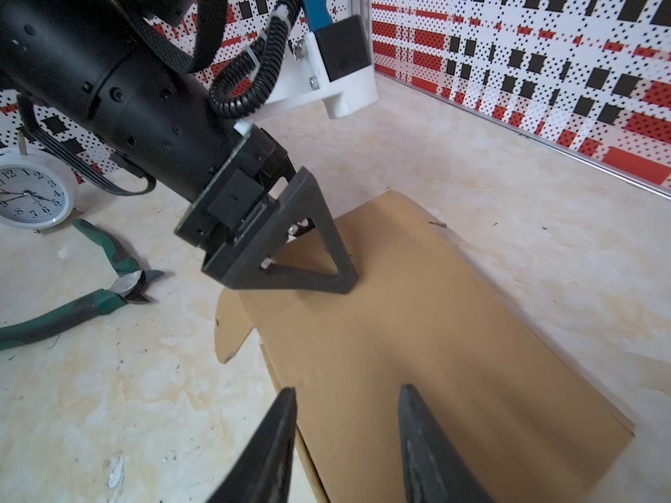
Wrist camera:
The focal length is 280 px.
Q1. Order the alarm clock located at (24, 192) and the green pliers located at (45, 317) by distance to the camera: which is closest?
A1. green pliers

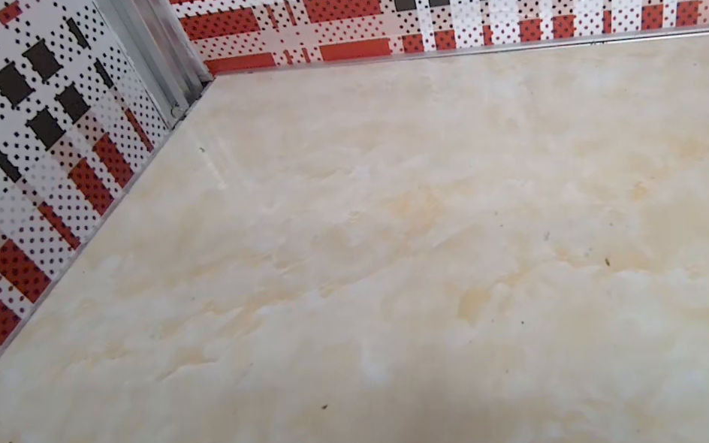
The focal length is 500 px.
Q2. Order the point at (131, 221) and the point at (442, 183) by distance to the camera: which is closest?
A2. point at (442, 183)

